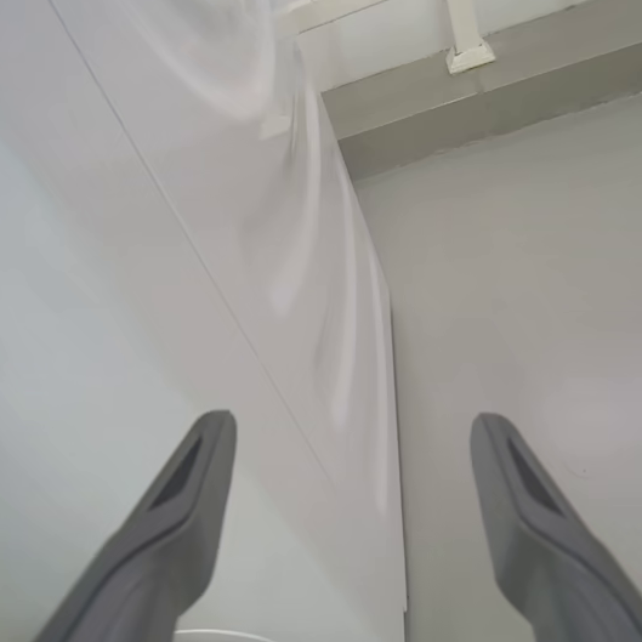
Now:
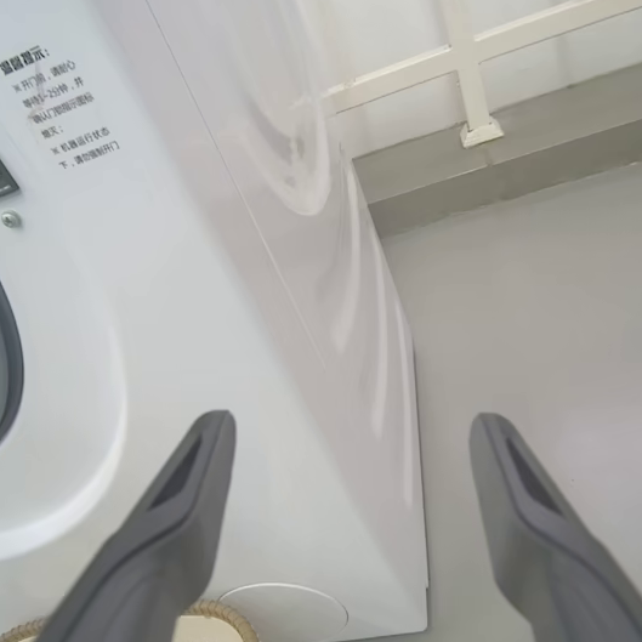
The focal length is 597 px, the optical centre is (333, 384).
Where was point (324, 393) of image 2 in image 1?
[250, 381]
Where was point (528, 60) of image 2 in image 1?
out of view
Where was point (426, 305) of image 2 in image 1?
[405, 257]
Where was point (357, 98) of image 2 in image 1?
[325, 16]
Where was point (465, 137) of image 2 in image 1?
[451, 62]
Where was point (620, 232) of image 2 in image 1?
[632, 170]
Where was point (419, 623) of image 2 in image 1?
out of view
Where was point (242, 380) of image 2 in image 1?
[100, 368]
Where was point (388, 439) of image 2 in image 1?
[355, 430]
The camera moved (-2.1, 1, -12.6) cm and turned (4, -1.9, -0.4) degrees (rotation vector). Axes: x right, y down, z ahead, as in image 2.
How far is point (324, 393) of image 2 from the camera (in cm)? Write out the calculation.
Same point in image 1: (250, 381)
Lens distortion: small
Without the rotation = (250, 381) rotated by (-4, 1.9, 0.4) degrees = (270, 422)
Parallax in x = 270 - 324 = -54 px
Pixels from centre = 270 - 333 = -63 px
Depth = (focal length * move right - pixels from centre * move ahead) / parallax = (597 * (-2.1) - (-63) * (-12.6)) / (-54) = (-1253.7 - 793.8) / (-54) = -2047.5 / (-54) = 37.9 cm
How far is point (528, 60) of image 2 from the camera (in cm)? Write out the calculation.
Same point in image 1: out of view, so can't triangulate
Depth by eye: about 114.3 cm
